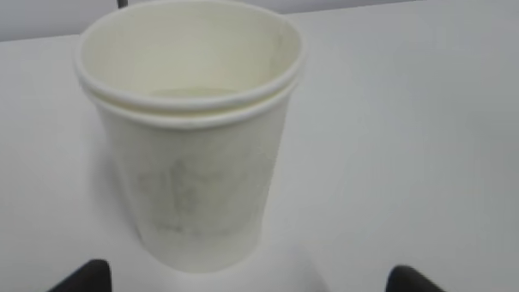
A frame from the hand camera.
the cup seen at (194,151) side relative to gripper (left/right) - left
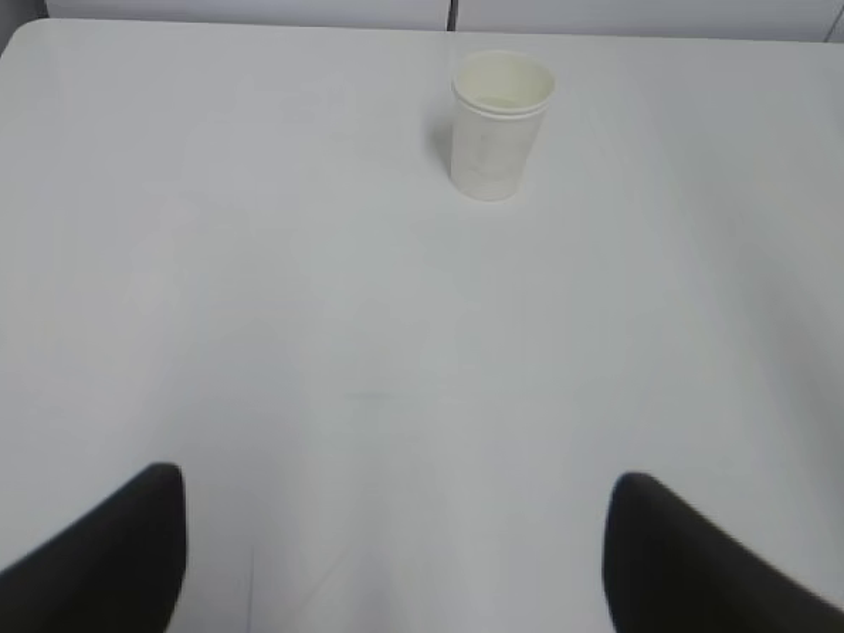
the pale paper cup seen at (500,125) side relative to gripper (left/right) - right
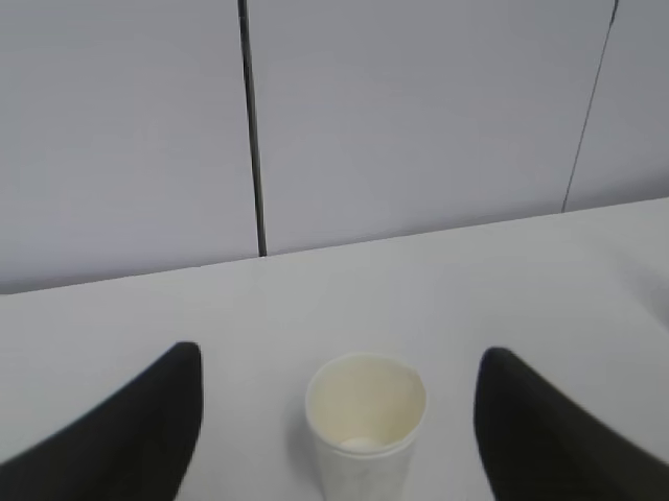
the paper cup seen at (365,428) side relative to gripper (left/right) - right
